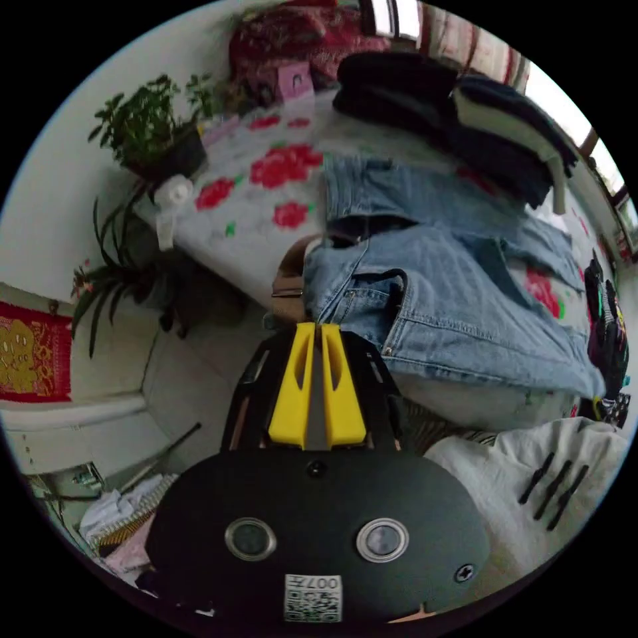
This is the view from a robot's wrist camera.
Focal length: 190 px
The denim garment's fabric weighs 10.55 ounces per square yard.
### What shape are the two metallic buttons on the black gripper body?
They are round.

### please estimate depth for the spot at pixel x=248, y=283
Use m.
approx. 0.301 meters

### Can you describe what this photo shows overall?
A gripper with yellow fingertips reaches toward a pair of blue jeans spread on a white surface with a red flower pattern. Dark folded clothes lie beyond the jeans, and potted plants stand to the left. Light comes in from the upper right of the room.

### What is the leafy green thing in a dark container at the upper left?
It is a potted plant.

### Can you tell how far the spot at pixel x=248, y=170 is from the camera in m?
approx. 0.342 meters

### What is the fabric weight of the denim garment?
10.55 ounces per square yard

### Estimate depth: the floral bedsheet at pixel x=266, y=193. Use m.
approx. 0.321 meters

